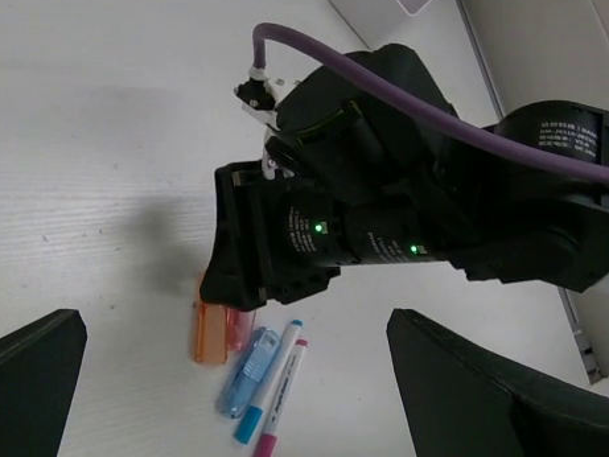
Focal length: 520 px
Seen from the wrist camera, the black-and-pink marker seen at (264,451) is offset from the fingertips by 15 mm to the right.
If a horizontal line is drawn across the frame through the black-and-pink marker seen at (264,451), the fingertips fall above it.
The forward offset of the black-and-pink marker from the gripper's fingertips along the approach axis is 68 mm.
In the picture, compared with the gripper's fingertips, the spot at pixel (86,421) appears lower.
